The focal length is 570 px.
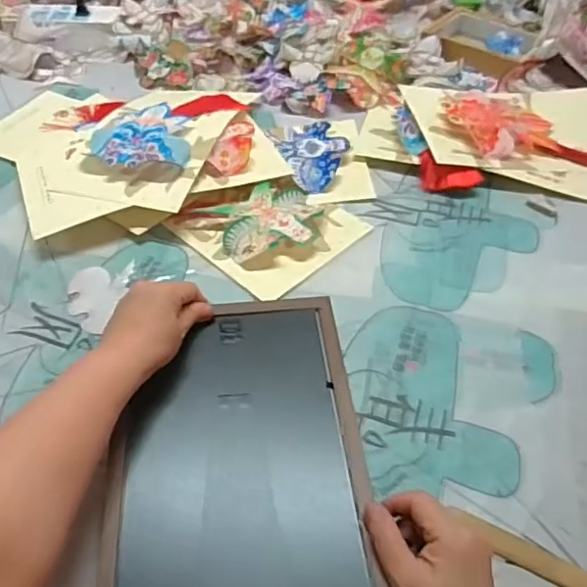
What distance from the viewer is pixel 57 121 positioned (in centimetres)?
82.5

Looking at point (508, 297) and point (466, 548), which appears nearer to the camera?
point (466, 548)

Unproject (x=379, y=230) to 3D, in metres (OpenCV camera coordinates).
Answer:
(0.096, -0.073, 0.677)

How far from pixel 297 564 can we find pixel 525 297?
38.3 cm

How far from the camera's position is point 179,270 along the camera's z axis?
2.065 ft

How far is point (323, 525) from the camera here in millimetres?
417

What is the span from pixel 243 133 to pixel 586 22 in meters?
0.617

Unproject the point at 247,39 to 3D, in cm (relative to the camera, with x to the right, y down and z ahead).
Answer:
(-8.2, -43.0, 95.9)

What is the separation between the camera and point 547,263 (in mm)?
671

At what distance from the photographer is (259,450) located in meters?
0.454

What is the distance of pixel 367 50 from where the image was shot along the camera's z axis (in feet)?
2.901

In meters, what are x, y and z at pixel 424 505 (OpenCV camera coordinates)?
(0.088, 0.147, 0.408)

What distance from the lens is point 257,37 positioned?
951 millimetres

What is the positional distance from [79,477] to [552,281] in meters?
0.526

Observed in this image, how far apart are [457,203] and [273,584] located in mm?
503

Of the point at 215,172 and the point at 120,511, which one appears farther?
the point at 215,172

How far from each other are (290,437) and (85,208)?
1.215 feet

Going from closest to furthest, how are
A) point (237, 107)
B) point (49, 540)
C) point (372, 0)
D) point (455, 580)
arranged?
1. point (49, 540)
2. point (455, 580)
3. point (237, 107)
4. point (372, 0)

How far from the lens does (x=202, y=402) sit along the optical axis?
0.476m

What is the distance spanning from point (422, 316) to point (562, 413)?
0.148m

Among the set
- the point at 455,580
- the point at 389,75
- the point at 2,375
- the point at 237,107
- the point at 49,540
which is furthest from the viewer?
the point at 389,75

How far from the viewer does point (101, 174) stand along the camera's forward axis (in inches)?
26.53
